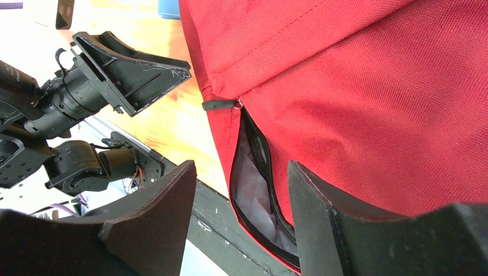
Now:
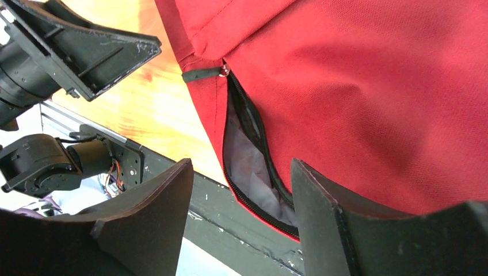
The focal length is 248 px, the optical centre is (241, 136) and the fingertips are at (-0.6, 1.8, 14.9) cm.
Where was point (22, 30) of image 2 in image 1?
[86, 60]
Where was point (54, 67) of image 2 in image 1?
[107, 89]
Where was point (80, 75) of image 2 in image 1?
[126, 96]
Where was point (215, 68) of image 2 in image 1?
[231, 101]
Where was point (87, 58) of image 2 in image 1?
[132, 82]
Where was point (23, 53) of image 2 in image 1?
[84, 77]
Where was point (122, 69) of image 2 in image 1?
[159, 90]
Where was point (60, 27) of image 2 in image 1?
[115, 58]
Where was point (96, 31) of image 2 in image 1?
[141, 61]
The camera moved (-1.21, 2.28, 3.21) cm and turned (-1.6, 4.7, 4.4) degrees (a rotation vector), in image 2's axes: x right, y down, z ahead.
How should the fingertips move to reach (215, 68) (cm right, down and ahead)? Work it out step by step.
Match in image 1: (231, 101)
Lens distortion: small
With the camera's turn undone = (231, 101) rotated by (1.6, -4.7, -4.4) degrees = (207, 95)
Shift in y = 95 - 68 = 27 px
Pixels from centre = 95 - 136 = -41 px
Depth = (focal length * move down - pixels from centre * move ahead) / shift = (248 * 2.28 - (-41) * 3.21) / 27 = (565.44 - (-131.61)) / 27 = 697.05 / 27 = 25.8 cm
Right of the camera = (x - centre x) * depth / focal length = (215 - 241) * 25.8 / 248 = -2.7 cm
Down from the camera = (y - centre y) * depth / focal length = (68 - 136) * 25.8 / 248 = -7.1 cm
Offset = (right, down, depth) - fingertips = (-2.7, -7.1, 25.8) - (-0.6, 1.8, 14.9) = (-2.1, -8.9, 10.9) cm
Would closing now pinch that exact spot? no
